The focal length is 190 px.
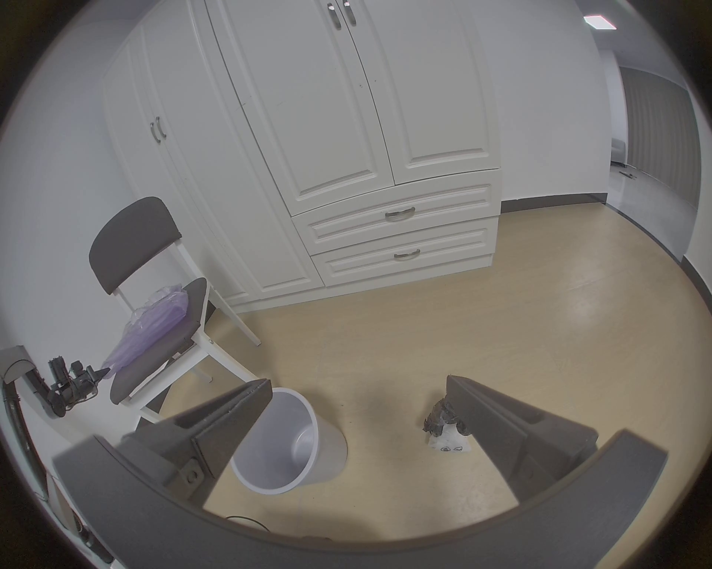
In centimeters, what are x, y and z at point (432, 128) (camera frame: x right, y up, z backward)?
(23.6, 48.5, -46.9)

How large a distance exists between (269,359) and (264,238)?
526mm

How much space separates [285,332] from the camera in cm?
87.6

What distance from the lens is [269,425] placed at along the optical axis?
16.14 inches

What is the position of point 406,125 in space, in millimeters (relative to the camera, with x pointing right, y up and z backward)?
(154, 488, -473)

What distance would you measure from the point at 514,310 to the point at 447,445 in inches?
20.88

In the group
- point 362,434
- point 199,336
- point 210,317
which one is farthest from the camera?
point 210,317

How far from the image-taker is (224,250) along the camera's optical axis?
0.796m

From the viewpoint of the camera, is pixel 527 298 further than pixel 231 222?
No

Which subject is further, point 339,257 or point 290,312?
point 290,312

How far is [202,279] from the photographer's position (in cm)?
56.4

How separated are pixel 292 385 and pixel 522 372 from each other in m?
0.775

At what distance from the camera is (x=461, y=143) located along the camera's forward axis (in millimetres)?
486

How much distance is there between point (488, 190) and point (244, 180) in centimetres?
89.1

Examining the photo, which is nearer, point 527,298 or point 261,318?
point 527,298

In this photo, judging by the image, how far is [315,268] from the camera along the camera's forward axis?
849 millimetres

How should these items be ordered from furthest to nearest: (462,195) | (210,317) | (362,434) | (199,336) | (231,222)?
1. (210,317)
2. (231,222)
3. (462,195)
4. (362,434)
5. (199,336)

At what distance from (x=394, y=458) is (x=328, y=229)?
76.6 cm

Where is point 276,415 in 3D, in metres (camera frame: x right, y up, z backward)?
(-0.210, -0.342, -0.422)

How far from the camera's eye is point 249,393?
70 millimetres

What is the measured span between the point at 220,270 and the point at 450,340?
1.101 m

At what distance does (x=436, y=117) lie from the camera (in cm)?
44.6

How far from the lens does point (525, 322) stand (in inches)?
21.18
